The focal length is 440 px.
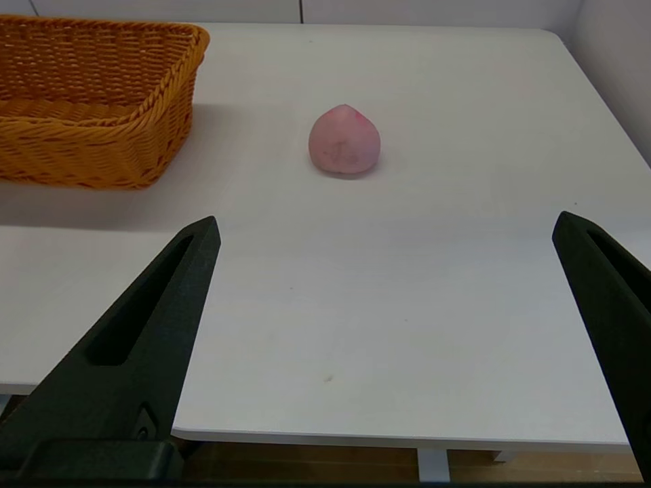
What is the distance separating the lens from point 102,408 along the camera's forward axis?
68 millimetres

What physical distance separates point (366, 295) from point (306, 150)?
17.9 centimetres

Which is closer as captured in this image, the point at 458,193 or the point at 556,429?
the point at 556,429

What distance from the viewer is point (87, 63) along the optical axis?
0.46 metres

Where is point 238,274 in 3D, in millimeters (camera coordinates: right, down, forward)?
(-61, 22, 314)

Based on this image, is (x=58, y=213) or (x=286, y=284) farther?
(x=58, y=213)

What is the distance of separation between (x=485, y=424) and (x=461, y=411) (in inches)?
0.54

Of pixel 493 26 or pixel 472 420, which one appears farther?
pixel 493 26

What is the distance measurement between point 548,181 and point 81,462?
0.39 m

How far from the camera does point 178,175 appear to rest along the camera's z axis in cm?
39.8

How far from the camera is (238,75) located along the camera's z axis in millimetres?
529

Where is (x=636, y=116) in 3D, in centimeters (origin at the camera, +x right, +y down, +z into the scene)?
(32.5, -13.3, 44.1)

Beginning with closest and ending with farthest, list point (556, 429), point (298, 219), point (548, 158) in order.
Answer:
1. point (556, 429)
2. point (298, 219)
3. point (548, 158)

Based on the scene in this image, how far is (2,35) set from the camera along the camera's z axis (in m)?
0.46

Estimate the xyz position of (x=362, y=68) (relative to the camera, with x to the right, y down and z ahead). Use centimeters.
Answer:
(4.6, -21.4, 53.2)

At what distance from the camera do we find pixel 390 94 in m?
0.49

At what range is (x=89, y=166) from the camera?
358mm

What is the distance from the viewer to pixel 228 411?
0.24 metres

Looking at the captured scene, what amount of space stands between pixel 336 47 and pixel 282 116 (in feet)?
0.59

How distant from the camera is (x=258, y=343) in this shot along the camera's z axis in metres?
0.27

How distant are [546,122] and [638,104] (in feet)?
0.34

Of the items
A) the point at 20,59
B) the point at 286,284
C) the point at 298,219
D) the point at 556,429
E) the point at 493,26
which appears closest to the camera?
the point at 556,429

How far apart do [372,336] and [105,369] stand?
21.3cm
